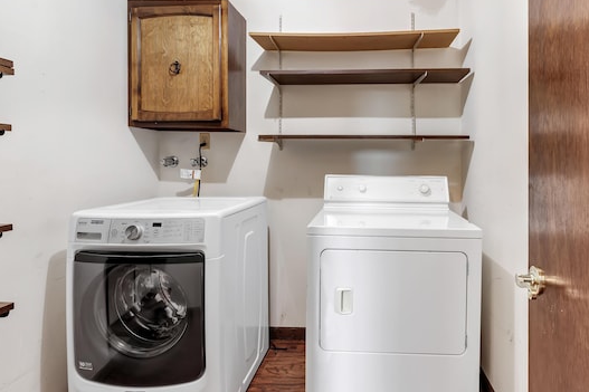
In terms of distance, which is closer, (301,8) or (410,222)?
(410,222)

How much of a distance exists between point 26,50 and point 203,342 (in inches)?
51.4

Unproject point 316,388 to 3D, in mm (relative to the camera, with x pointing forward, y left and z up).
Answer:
(1966, -87, -749)

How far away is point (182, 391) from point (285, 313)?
4.02ft

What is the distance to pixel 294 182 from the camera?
310cm

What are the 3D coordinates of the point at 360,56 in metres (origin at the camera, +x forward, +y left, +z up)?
(3.07, -0.39, 0.83)

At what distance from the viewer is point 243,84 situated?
3.03 meters

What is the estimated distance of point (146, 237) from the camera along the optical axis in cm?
195

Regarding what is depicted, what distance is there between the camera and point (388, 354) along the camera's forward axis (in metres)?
1.93

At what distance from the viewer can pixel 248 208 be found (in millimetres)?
2467

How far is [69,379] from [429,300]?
4.74 feet

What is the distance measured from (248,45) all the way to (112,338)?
6.22 feet

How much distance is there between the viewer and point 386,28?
9.96 feet

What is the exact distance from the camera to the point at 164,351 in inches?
78.0

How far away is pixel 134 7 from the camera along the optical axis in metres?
2.76

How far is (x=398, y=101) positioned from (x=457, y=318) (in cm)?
153

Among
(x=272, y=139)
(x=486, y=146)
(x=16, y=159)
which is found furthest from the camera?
(x=272, y=139)

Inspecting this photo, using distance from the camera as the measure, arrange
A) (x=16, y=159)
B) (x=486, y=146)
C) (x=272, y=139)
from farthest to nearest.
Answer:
(x=272, y=139) > (x=486, y=146) > (x=16, y=159)

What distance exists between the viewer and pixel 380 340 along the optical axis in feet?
6.35

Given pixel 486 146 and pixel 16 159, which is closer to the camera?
pixel 16 159

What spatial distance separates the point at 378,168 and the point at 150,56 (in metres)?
1.42

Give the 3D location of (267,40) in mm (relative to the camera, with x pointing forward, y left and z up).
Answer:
(2831, 147, 853)

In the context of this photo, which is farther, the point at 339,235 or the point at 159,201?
the point at 159,201
